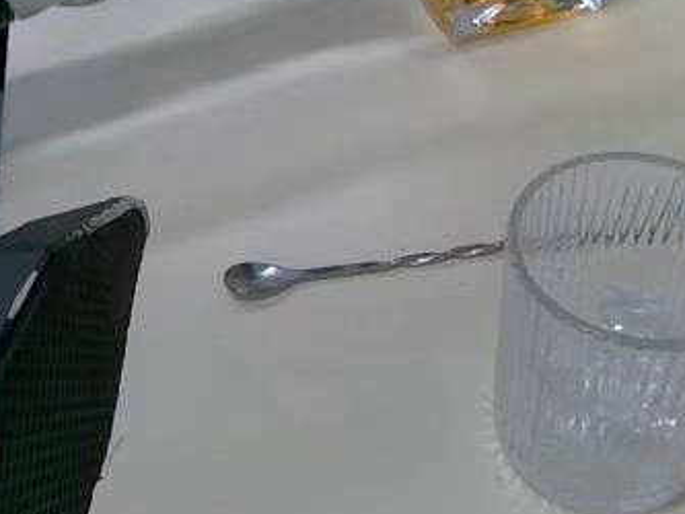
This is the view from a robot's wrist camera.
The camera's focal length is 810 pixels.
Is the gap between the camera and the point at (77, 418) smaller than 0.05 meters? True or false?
False.
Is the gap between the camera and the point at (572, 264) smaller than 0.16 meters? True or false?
False.
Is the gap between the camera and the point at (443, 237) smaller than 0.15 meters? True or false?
False.
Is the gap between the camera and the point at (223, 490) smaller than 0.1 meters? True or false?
False.
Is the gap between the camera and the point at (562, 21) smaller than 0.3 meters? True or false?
False.
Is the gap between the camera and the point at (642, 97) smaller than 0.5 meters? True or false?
True.
